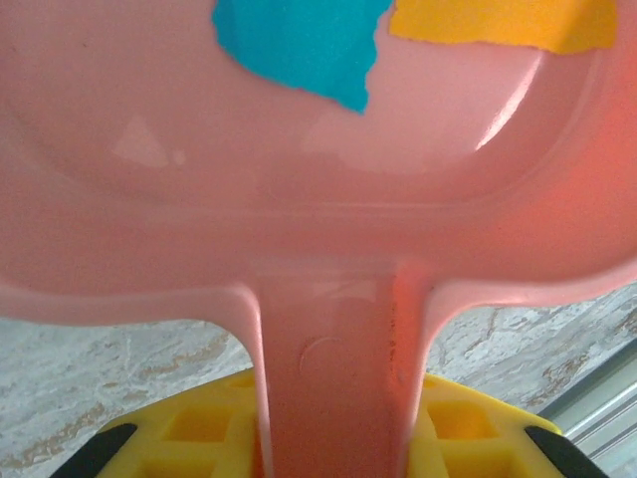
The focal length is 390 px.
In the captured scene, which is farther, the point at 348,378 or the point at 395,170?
the point at 395,170

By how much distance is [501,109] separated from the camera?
85mm

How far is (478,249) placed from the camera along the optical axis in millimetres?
70

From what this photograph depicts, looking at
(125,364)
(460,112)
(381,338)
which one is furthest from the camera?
(125,364)

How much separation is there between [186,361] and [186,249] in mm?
81

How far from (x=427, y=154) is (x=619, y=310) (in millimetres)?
137

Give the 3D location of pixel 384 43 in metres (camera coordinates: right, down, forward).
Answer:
(0.012, -0.039, 0.078)

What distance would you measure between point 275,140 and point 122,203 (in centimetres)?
3.4

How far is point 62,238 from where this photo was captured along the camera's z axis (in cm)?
6.6

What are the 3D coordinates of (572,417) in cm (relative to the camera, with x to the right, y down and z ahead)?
(14.2, 10.1, 22.0)

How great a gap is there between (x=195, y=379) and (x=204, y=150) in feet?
0.304

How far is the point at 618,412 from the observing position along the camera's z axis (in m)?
0.219

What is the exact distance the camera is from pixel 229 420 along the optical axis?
0.065 m

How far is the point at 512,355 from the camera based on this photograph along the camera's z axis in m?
0.166

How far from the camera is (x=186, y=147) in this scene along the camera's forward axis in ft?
0.263

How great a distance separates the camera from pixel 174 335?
4.98 inches

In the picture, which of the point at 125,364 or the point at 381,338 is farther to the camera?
the point at 125,364

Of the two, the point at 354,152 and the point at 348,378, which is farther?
the point at 354,152

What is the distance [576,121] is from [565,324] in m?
0.111

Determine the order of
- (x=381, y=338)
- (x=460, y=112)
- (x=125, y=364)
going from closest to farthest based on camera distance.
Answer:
(x=381, y=338)
(x=460, y=112)
(x=125, y=364)

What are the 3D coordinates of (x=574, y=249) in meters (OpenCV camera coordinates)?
(0.044, 0.002, 0.068)

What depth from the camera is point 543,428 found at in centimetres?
6.2
